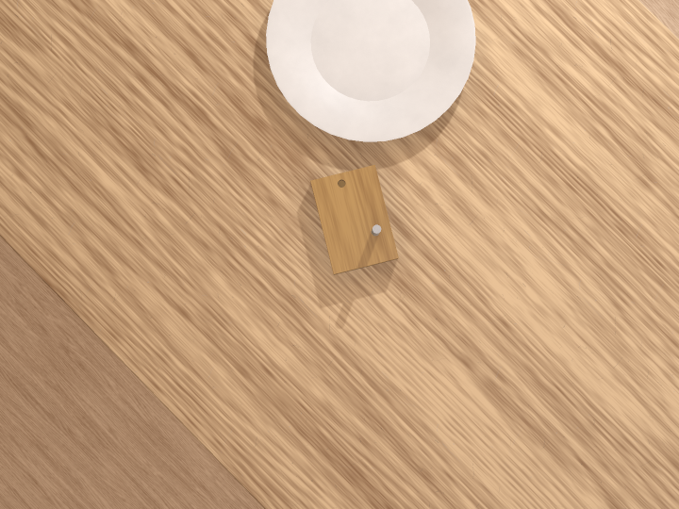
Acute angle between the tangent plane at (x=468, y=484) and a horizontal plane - 0°
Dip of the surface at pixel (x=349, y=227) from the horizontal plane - 0°
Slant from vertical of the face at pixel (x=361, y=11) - 90°
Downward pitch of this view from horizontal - 87°
